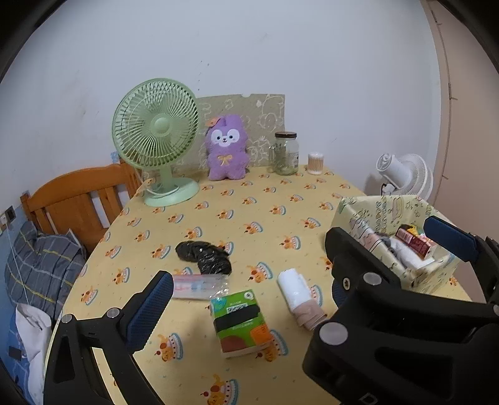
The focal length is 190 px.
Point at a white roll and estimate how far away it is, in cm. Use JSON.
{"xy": [293, 286], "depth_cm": 23.1}
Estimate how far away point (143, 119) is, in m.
0.320
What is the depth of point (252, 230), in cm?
36.6
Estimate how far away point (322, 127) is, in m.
0.658
